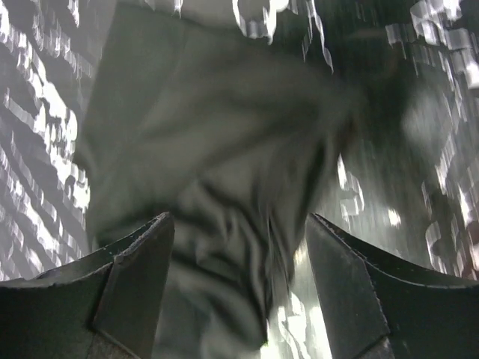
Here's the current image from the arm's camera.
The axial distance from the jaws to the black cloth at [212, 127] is 9 centimetres.
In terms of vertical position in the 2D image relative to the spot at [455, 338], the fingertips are further up.
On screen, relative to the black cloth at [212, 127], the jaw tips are lower.
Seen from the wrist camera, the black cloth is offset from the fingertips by 2 centimetres to the left.
